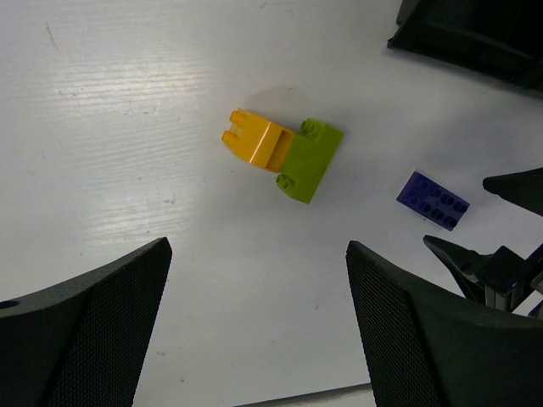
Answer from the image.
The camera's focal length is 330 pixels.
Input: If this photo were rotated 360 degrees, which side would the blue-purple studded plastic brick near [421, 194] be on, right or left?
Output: Right
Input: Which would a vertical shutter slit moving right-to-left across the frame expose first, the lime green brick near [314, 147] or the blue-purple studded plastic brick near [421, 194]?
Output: The blue-purple studded plastic brick
